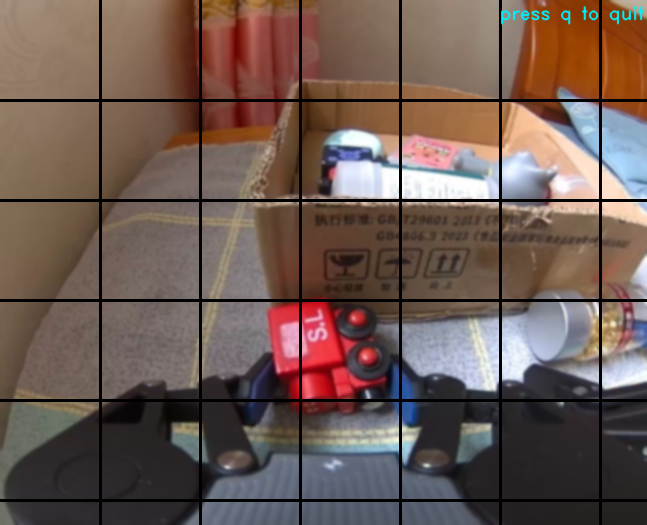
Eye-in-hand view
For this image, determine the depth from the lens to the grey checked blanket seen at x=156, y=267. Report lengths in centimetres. 21.0 centimetres.
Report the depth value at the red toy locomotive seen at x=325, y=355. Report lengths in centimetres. 13.4 centimetres.
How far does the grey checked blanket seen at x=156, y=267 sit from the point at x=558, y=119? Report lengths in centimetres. 128.0 centimetres.
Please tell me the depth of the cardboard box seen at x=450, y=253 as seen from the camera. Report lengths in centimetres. 15.0 centimetres.
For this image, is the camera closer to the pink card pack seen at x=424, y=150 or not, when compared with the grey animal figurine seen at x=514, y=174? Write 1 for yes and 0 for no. 0
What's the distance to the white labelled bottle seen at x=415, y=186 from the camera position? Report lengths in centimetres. 14.8 centimetres.
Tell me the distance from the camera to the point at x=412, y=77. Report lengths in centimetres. 104.5 centimetres.
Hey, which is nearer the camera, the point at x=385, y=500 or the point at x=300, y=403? The point at x=385, y=500.
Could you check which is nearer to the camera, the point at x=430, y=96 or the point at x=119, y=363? The point at x=119, y=363.
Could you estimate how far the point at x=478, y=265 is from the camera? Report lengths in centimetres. 15.5 centimetres.
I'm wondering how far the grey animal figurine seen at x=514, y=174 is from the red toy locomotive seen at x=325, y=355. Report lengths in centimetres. 16.9 centimetres.
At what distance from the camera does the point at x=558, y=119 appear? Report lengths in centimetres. 90.0 centimetres.
